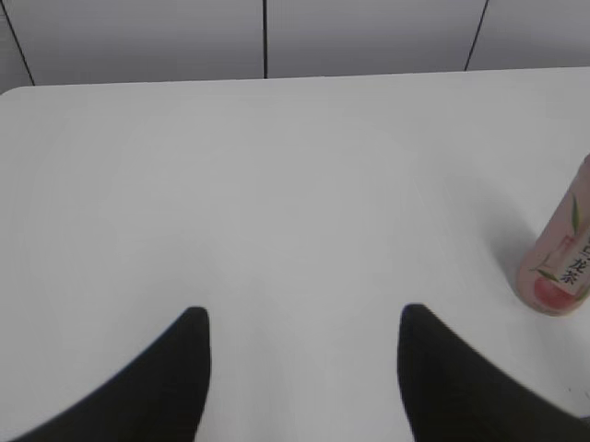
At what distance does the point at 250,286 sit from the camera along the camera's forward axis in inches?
17.30

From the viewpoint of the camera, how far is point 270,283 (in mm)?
443

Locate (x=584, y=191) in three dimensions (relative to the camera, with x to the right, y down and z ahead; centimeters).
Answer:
(23.7, -1.2, 37.5)

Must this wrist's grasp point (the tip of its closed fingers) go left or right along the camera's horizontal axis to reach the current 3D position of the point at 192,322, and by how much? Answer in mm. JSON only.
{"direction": "left", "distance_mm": 27}

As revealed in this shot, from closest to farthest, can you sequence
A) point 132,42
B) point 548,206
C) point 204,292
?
point 204,292 < point 548,206 < point 132,42

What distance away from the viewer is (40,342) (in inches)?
15.33

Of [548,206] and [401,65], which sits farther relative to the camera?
[401,65]

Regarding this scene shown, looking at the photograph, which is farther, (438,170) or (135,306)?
(438,170)

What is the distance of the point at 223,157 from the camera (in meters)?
0.584

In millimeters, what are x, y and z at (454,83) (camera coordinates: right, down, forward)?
(262, -201, 748)

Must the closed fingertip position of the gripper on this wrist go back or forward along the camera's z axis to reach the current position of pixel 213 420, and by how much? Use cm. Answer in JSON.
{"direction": "forward", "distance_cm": 22.9}

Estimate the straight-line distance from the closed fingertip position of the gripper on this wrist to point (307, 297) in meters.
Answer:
0.317

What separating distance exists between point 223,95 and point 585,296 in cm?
53.0

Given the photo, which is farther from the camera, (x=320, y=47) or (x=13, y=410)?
(x=320, y=47)

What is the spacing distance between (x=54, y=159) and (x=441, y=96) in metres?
0.559

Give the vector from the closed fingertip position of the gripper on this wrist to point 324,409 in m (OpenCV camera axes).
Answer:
(0.021, 0.124, 0.238)

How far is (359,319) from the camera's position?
0.419m

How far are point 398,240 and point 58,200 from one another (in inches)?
15.03

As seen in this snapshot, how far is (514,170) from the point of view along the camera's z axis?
1.927 feet

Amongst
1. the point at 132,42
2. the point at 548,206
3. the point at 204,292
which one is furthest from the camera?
the point at 132,42

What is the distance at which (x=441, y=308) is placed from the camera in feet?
1.418

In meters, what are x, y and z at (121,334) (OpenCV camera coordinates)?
(-0.151, 0.112, 0.398)

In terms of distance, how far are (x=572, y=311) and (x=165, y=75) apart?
0.683 meters

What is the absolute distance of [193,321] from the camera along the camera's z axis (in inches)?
4.17

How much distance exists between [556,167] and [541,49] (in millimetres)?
343

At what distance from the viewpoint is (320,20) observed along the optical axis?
75.0 cm

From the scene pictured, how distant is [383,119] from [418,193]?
0.531 feet
